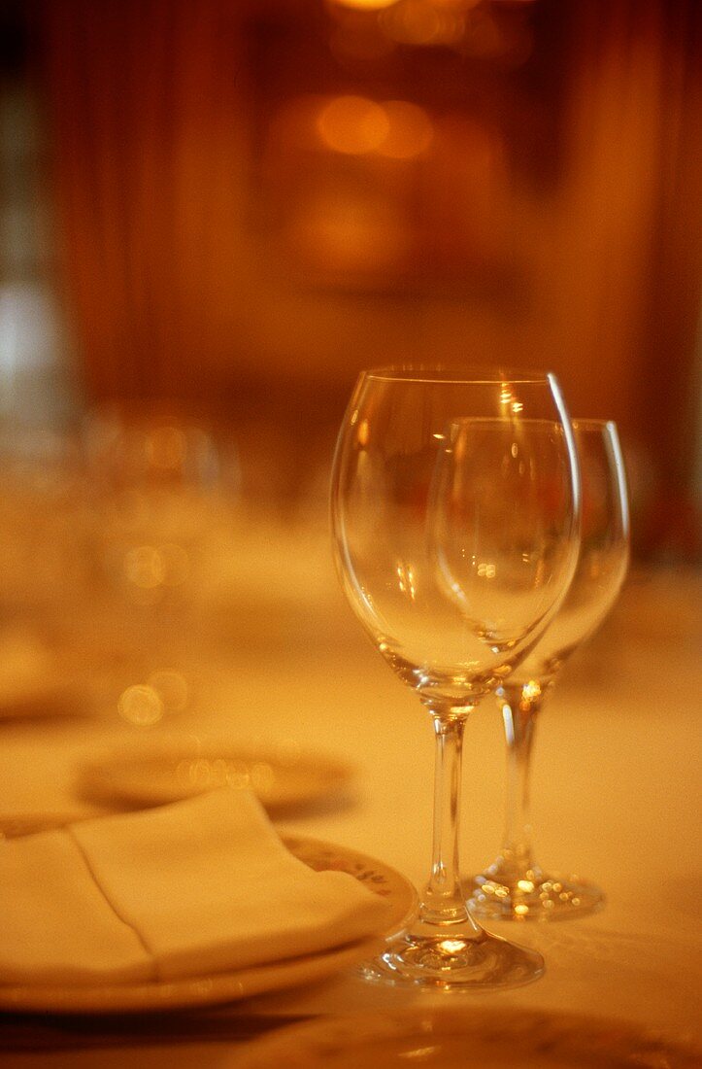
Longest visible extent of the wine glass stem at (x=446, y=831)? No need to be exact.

~3 inches.

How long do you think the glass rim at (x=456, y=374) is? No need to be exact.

~3 inches.

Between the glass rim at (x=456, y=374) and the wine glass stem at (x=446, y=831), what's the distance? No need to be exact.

~7 inches.

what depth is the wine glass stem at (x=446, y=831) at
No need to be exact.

~28 inches.

